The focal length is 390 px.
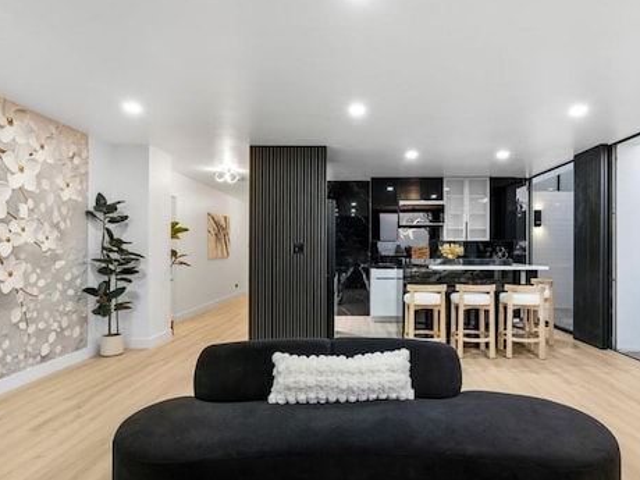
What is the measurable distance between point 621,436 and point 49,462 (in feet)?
12.5

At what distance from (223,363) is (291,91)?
2.33m

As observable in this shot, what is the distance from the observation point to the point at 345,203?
7.78m

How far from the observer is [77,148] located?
487 cm

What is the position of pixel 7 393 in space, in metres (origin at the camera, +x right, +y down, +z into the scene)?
(-2.86, 1.42, 3.84)

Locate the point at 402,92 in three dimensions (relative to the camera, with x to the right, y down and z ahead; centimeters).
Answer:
(75, -131, 342)

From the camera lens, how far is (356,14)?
229cm

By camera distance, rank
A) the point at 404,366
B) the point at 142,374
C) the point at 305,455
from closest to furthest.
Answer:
the point at 305,455 < the point at 404,366 < the point at 142,374

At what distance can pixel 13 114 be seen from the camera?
4017mm

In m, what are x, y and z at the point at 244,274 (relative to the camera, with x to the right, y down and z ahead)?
(-2.09, 0.99, 11.23)

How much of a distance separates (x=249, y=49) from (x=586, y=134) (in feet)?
13.4

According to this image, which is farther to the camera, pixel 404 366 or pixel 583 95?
pixel 583 95

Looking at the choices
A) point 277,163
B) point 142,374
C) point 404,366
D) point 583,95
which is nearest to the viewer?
point 404,366

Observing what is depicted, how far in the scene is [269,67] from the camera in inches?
119

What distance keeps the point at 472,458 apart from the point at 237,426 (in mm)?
1144

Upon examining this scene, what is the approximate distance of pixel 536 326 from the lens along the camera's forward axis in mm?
5379

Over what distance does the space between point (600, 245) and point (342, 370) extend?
443 cm

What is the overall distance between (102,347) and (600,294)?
6379mm

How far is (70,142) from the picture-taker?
476 cm

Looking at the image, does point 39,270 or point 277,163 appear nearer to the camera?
point 39,270

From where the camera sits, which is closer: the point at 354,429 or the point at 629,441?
the point at 354,429

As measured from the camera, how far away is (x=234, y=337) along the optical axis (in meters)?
5.91

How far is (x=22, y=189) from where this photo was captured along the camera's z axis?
4.10 meters
